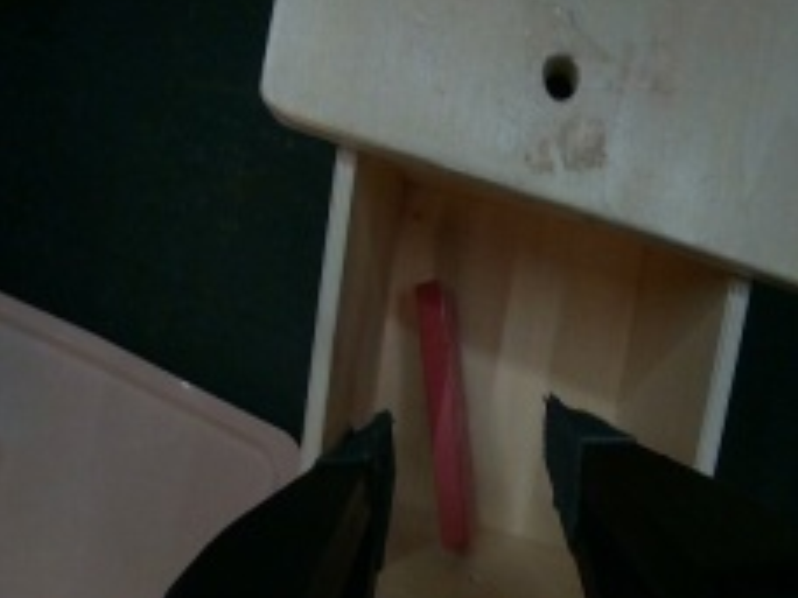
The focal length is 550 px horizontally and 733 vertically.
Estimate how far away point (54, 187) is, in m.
0.252
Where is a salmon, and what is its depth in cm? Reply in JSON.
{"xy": [442, 396], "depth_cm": 22.3}
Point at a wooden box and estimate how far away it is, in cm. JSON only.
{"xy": [596, 64], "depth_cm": 12.9}
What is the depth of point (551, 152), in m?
0.130
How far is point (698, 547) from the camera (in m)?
0.079
